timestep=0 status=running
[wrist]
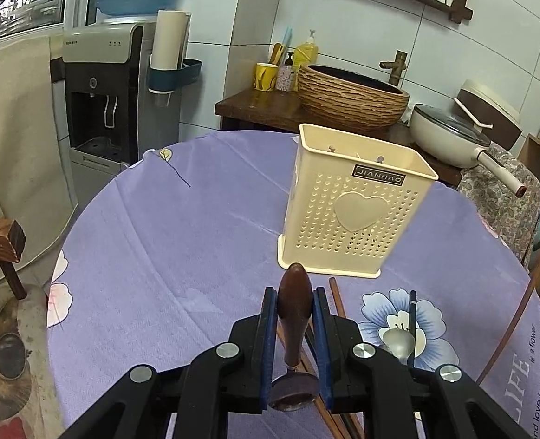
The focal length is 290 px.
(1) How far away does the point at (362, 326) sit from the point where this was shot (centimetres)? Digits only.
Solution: 28.2
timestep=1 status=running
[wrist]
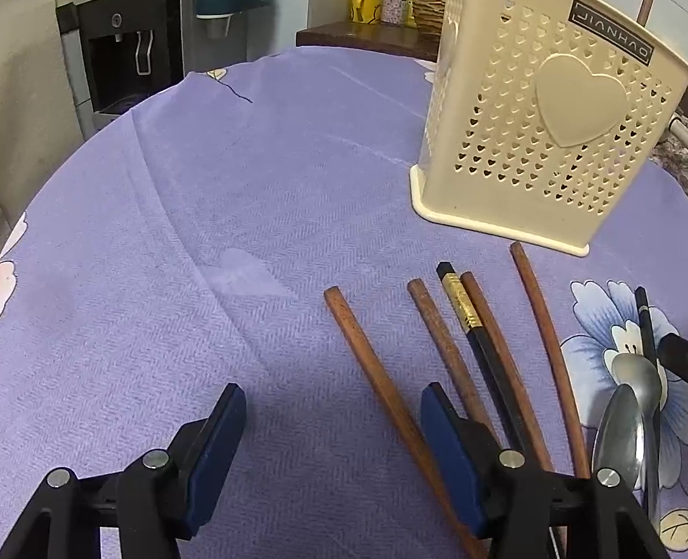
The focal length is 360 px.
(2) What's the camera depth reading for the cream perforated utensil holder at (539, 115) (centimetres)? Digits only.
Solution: 14.4
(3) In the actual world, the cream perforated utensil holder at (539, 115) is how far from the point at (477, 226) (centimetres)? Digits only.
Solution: 7.9
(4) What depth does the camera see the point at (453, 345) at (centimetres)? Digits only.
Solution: 14.5
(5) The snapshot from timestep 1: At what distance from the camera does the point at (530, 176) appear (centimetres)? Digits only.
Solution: 17.3
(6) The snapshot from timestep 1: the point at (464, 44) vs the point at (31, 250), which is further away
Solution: point at (31, 250)
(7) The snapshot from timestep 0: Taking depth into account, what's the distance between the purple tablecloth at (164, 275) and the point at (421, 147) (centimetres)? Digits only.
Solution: 80.5
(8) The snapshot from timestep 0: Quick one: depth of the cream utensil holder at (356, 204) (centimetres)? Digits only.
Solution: 27.3
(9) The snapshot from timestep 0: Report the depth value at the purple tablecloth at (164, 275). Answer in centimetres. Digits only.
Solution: 29.8
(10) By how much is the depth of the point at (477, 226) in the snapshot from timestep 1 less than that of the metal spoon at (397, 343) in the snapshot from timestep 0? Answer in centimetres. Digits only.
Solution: 6.3
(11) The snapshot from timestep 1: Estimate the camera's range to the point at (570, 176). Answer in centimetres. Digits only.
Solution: 16.7
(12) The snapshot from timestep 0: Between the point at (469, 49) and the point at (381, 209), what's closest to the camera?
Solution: point at (381, 209)
